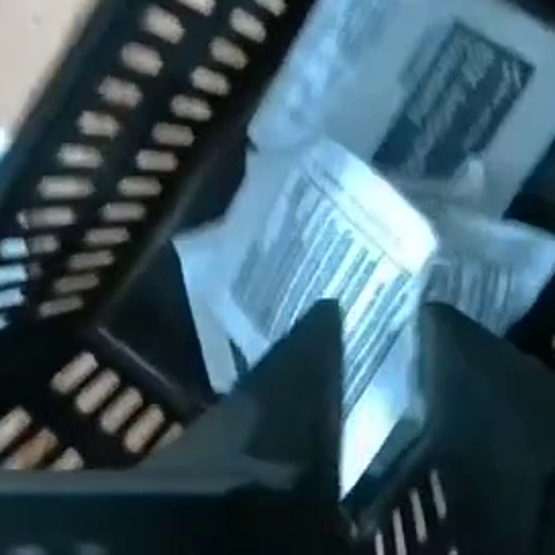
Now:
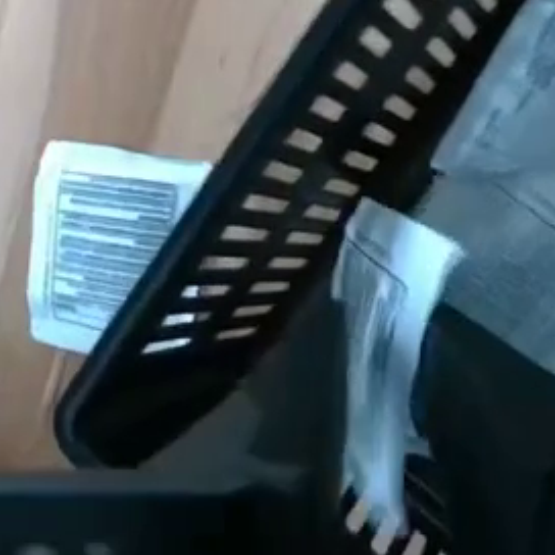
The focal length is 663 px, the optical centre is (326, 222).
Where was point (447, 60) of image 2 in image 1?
[257, 34]
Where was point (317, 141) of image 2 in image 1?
[116, 120]
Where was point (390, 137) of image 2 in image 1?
[203, 113]
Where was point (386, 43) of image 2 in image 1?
[183, 23]
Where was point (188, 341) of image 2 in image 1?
[4, 324]
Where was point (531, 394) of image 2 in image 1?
on the gripper
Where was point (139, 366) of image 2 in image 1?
out of view
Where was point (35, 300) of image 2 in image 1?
out of view
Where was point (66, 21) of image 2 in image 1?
out of view
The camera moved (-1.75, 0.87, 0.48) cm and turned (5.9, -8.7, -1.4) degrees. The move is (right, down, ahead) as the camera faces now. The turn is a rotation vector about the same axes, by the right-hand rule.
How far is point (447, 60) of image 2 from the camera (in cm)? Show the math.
Same point in image 1: (257, 34)
Lens distortion: small
Without the rotation = (257, 34) rotated by (-5.9, 8.7, 1.4) degrees = (362, 106)
Shift in x = 362 − 447 = -85 px
Pixels from centre = 362 − 326 = 36 px
Depth = (focal length × move right − pixels from centre × move ahead) ÷ shift = (663 × (-1.75) − 36 × 0.48) ÷ (-85) = (-1160.25 − 17.28) ÷ (-85) = -1177.53 ÷ (-85) = 13.9 cm
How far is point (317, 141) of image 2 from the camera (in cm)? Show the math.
Same point in image 1: (116, 120)
Lens distortion: small
Without the rotation = (116, 120) rotated by (-5.9, 8.7, 1.4) degrees = (226, 188)
Shift in x = 226 − 317 = -91 px
Pixels from centre = 226 − 326 = -100 px
Depth = (focal length × move right − pixels from centre × move ahead) ÷ shift = (663 × (-1.75) − (-100) × 0.48) ÷ (-91) = (-1160.25 − (-48)) ÷ (-91) = -1112.25 ÷ (-91) = 12.2 cm
